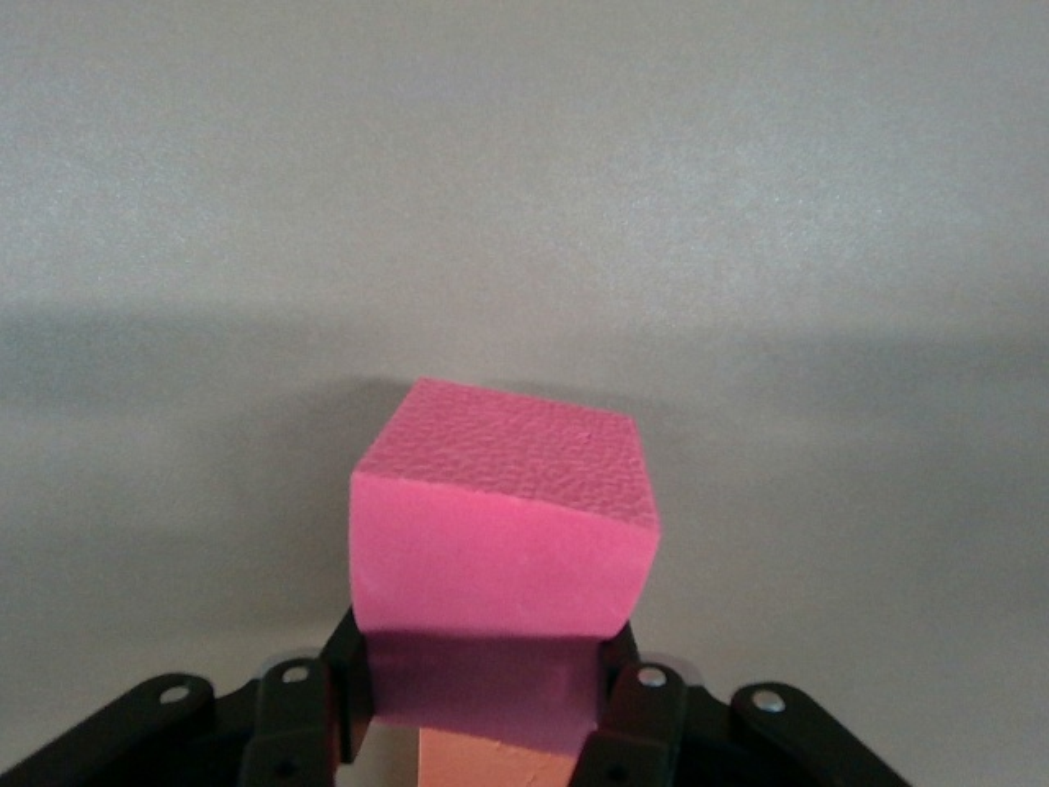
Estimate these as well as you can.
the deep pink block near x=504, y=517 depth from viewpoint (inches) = 4.9
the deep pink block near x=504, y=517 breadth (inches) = 2.4
